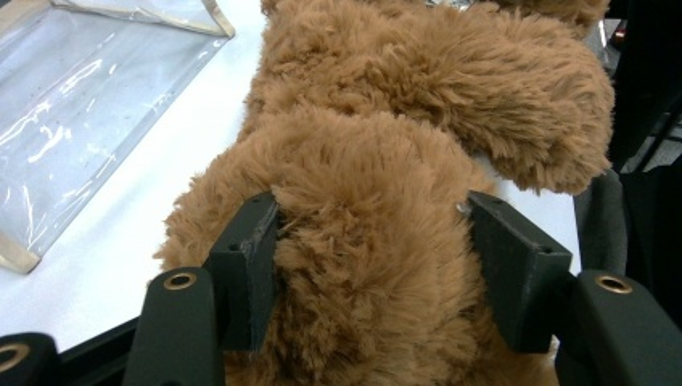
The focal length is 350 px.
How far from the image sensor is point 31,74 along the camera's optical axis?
29.5 centimetres

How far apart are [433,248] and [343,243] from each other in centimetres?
2.4

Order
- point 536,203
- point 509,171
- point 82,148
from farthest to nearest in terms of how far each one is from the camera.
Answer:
1. point 82,148
2. point 536,203
3. point 509,171

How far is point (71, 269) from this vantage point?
0.20 meters

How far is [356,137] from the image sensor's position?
0.384 feet

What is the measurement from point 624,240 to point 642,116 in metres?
0.21

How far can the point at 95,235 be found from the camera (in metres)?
0.21

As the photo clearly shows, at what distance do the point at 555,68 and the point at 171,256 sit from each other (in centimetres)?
16.3

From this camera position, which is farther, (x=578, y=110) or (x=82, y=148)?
(x=82, y=148)

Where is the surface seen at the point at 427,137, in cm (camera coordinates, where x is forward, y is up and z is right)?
(12.4, 2.0, 3.1)

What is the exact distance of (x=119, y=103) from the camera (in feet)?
0.90

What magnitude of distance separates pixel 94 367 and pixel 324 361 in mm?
50

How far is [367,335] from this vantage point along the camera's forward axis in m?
0.09

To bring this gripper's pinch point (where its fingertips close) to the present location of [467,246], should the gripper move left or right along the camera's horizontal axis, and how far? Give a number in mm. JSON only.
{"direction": "right", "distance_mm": 25}

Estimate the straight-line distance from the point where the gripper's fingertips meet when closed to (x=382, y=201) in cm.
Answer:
1.6

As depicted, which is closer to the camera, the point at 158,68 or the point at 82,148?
the point at 82,148

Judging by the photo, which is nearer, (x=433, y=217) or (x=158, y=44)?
(x=433, y=217)

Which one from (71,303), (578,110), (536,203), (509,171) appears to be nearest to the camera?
(578,110)

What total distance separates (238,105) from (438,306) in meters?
0.23

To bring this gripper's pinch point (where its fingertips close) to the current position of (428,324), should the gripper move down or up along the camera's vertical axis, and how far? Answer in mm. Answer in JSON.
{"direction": "down", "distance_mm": 27}

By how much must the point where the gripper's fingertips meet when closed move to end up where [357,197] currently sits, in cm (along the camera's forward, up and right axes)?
(-1.5, 0.5, -0.6)

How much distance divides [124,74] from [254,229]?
0.29 meters

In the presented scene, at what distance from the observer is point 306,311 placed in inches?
3.57

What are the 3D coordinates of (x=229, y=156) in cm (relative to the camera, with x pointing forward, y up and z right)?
(12.7, 1.3, -4.0)

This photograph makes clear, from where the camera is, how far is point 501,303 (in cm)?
8.4

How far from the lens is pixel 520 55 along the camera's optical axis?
15.0 cm

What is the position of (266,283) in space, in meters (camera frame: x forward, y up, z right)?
(0.084, -0.022, -0.018)
